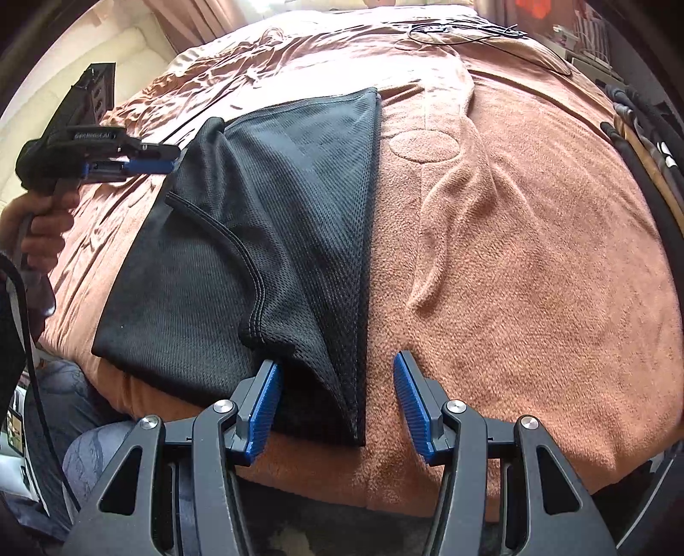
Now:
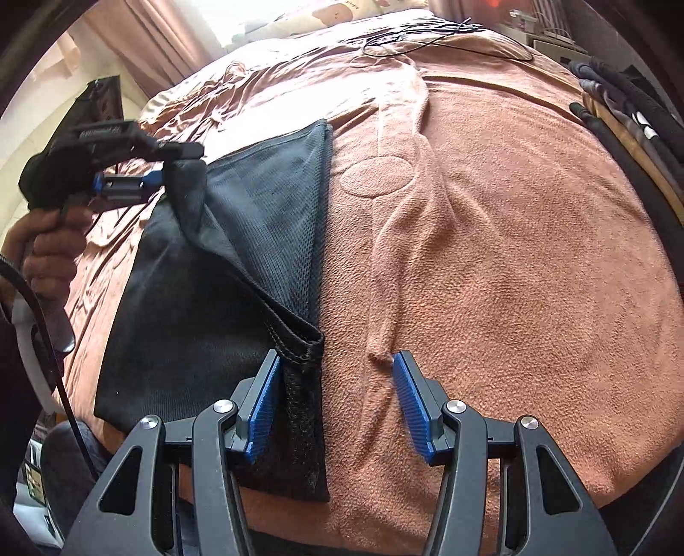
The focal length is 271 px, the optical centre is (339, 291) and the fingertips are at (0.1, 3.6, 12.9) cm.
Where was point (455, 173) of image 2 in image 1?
[498, 157]
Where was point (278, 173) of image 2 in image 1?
[326, 127]
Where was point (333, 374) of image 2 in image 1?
[378, 314]
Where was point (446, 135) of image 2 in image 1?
[489, 124]
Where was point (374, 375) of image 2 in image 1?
[417, 318]
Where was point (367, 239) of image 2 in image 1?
[416, 197]
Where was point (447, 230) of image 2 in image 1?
[490, 201]
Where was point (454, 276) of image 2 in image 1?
[494, 242]
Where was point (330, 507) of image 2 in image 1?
[362, 455]
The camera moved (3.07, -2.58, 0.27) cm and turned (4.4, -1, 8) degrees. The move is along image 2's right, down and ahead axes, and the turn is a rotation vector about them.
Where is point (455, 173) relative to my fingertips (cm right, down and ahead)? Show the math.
In image 1: (498, 157)
Lens distortion: too large to triangulate
Depth by eye ~ 18.5 cm
Right of the camera ~ 9.2 cm
Down from the camera ~ -9.3 cm
Offset = (right, down, depth) - fingertips = (9.2, -9.3, 18.5) - (0.1, 3.6, 12.9) = (9.1, -12.9, 5.6) cm
Would the fingertips close on that exact spot? no
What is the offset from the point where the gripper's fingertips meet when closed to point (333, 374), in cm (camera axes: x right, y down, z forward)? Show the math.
In image 1: (378, 314)
Lens distortion: small
With the camera's turn undone = (378, 314) rotated by (-4.4, 1, -8) degrees = (388, 329)
Shift in x = 388 - 333 = 55 px
Pixels from centre = 388 - 339 = 49 px
Depth = (focal length * move right - pixels from centre * move ahead) / shift = (271 * 3.07 - 49 * 0.27) / 55 = (831.97 - 13.23) / 55 = 818.74 / 55 = 14.9 cm
Right of the camera ~ -0.4 cm
Down from the camera ~ 4.7 cm
Offset = (right, down, depth) - fingertips = (-0.4, 4.7, 14.9) - (0.1, 3.6, 12.9) = (-0.5, 1.1, 2.0) cm
Would the fingertips close on that exact spot? no
